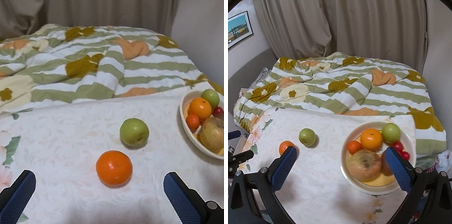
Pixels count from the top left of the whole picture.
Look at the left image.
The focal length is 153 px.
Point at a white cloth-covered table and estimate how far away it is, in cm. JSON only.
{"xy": [64, 138], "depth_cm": 29.5}
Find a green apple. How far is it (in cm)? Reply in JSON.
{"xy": [134, 132], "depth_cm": 25.4}
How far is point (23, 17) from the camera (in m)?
0.83
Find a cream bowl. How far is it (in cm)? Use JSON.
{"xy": [188, 98], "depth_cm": 33.1}
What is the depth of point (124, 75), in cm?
68.7
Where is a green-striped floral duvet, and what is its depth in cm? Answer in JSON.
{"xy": [52, 70], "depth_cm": 66.6}
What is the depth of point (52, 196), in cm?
23.2
